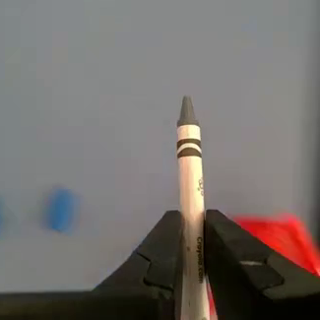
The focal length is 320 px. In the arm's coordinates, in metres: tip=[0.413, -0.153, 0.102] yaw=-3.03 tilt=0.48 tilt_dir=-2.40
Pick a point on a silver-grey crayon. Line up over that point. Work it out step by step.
Silver-grey crayon: pixel (190, 187)
Where the gripper would land: (114, 191)
Offset right in the image ≈ -0.004 m
Offset up in the image ≈ 0.016 m
Image right, in the arm's axes = (cos(yaw), sin(yaw)) = (cos(-3.03), sin(-3.03)) = (-0.994, -0.111)
Image up, in the arm's axes = (-sin(yaw), cos(yaw)) = (0.111, -0.994)
Move = offset right · image right + offset up · image up = -0.004 · (-0.994, -0.111) + 0.016 · (0.111, -0.994) = (0.006, -0.015) m
Goal = tip + move = (0.413, -0.153) + (0.006, -0.015) = (0.419, -0.168) m
Distance to move = √(0.006² + (-0.015)²) = 0.016 m
Lined up before the move (within 0.02 m)? 0.016 < 0.02, so yes
